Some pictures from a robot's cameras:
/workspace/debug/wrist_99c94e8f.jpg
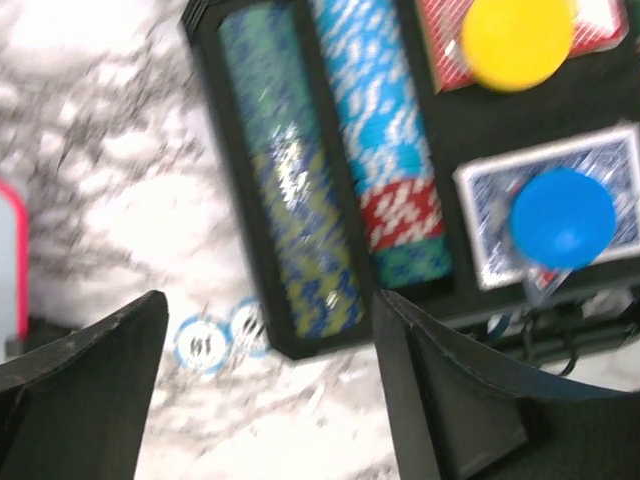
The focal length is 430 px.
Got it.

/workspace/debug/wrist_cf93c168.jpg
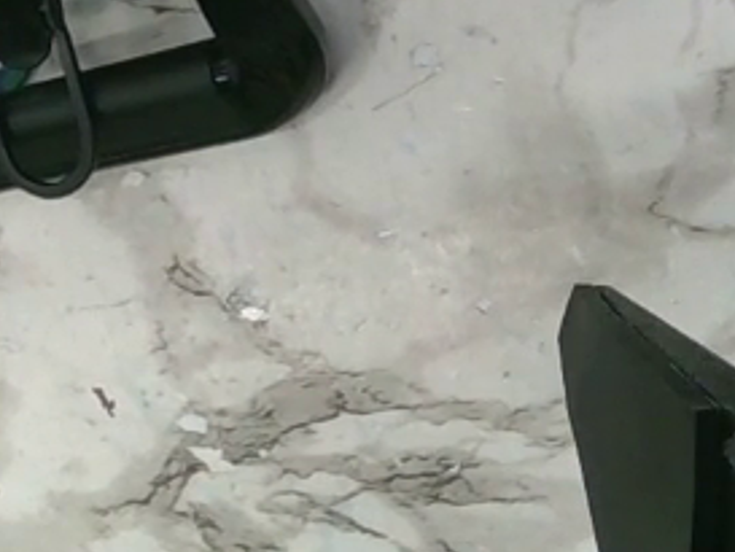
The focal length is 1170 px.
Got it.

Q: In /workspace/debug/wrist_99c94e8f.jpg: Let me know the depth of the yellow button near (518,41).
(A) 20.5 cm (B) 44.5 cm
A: (A) 20.5 cm
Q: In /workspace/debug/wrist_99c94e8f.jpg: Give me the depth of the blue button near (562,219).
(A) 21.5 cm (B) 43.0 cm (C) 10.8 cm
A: (A) 21.5 cm
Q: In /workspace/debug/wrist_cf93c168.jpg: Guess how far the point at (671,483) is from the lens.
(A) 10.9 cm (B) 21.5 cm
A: (A) 10.9 cm
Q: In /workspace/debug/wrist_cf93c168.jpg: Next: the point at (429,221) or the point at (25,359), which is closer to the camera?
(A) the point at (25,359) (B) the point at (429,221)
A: (B) the point at (429,221)
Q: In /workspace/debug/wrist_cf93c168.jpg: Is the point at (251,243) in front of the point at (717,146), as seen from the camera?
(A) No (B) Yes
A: (A) No
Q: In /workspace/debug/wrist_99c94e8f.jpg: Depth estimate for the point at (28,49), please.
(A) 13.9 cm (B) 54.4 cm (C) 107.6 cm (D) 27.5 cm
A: (D) 27.5 cm
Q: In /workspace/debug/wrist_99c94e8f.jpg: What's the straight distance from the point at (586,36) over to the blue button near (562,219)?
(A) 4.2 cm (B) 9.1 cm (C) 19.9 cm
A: (B) 9.1 cm
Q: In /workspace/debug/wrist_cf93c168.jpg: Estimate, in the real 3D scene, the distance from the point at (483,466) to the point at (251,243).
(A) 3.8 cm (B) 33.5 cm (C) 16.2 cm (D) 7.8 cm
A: (D) 7.8 cm
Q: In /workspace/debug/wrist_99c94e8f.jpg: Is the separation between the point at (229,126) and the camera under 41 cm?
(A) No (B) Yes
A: (B) Yes
